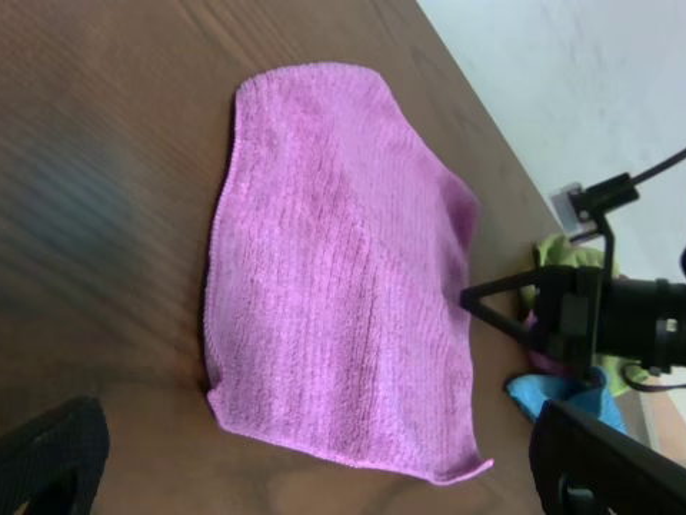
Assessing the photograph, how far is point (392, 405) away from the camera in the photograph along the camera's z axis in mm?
306

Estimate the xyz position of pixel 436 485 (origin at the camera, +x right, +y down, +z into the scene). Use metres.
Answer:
(0.068, 0.167, 0.342)

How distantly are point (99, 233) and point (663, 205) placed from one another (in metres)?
0.97

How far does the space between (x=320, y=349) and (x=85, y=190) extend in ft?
0.50

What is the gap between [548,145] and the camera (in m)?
0.78

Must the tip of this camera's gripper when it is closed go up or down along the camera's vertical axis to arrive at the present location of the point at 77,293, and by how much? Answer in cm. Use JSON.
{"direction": "up", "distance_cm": 2.0}

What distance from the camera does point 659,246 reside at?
965mm

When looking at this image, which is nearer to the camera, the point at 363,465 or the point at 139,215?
the point at 139,215

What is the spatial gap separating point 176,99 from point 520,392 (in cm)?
42.4

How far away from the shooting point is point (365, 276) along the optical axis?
320 mm

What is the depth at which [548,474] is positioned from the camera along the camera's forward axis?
0.301ft

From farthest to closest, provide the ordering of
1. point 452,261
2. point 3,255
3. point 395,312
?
point 452,261 > point 395,312 > point 3,255

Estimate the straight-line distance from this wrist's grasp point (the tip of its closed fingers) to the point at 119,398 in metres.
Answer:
0.12

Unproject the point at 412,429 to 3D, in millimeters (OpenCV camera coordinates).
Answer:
(47, 119, 324)

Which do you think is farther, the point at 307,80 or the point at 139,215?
the point at 307,80

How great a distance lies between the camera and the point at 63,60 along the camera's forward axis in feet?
0.63

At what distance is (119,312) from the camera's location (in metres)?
0.18

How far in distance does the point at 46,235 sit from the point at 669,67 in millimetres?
797

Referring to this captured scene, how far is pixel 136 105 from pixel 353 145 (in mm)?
176

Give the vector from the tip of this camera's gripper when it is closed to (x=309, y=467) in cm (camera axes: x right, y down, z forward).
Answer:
(-1.2, 7.9, 15.4)

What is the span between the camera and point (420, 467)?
1.039 ft

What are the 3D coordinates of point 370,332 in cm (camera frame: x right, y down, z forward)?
(1.8, 5.0, 31.0)

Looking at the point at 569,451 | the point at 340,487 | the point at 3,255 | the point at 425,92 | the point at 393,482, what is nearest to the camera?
the point at 569,451

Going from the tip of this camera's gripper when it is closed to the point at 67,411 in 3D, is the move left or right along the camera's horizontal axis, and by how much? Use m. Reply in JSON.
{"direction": "left", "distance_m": 0.043}

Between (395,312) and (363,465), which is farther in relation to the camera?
(395,312)

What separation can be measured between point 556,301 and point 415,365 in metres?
0.11

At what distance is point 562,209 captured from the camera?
34.7cm
